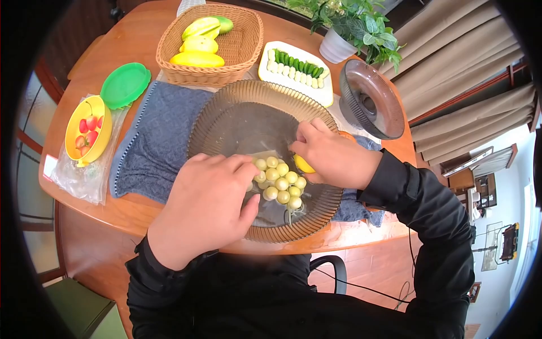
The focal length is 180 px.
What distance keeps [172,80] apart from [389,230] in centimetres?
69.4

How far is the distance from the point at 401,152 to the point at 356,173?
0.519 m

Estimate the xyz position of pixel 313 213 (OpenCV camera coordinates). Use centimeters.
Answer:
(5.4, 8.0, 29.0)

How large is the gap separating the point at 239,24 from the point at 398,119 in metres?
0.554

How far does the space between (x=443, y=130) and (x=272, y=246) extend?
88.22 inches

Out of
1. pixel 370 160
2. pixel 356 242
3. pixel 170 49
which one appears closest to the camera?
pixel 370 160

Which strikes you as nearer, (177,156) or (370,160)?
(370,160)

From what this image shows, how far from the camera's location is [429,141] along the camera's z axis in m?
1.629

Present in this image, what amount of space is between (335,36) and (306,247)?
0.586 meters

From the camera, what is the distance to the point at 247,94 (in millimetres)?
302

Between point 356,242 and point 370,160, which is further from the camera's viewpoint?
point 356,242

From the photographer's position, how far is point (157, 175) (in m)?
0.235

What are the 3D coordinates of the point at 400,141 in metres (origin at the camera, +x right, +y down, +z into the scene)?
(0.483, -0.105, 0.590)

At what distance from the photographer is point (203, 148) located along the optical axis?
0.253 m

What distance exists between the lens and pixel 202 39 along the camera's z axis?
0.266 m

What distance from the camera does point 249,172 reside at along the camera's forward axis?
0.696 feet

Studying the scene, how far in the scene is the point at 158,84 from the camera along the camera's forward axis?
0.267m

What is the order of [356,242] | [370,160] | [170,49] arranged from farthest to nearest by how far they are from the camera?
[356,242] → [170,49] → [370,160]

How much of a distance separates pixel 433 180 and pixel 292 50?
463mm

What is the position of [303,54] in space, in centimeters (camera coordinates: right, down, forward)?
(6.2, -32.5, 42.6)

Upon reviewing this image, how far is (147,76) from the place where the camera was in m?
0.249

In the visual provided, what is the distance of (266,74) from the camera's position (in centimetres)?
36.8
